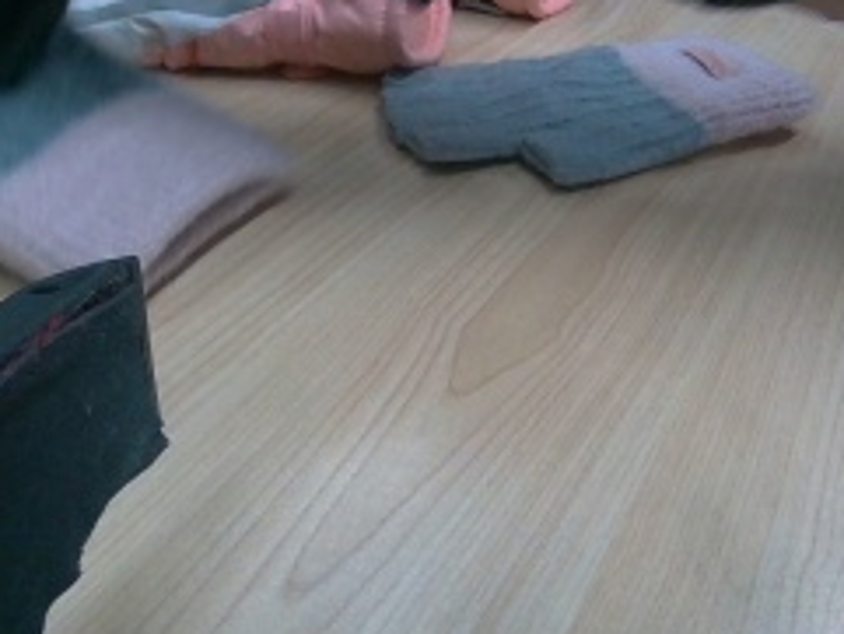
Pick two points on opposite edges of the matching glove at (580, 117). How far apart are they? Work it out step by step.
True span ~ 16.2 cm
Edges: (393, 142), (810, 87)
Span in the image = sqrt((810 - 393)**2 + (142 - 87)**2) = 421 px
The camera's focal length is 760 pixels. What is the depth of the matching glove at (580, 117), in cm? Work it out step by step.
Distance from the camera = focal length * true span / span in the image = 760 * 16.2 / 421 = 29.2 cm
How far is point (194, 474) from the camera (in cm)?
16.2
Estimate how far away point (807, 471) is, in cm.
16.3
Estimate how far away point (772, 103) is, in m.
0.286
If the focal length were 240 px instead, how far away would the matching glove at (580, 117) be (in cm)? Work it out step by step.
Distance from the camera = focal length * true span / span in the image = 240 * 16.2 / 421 = 9.2 cm
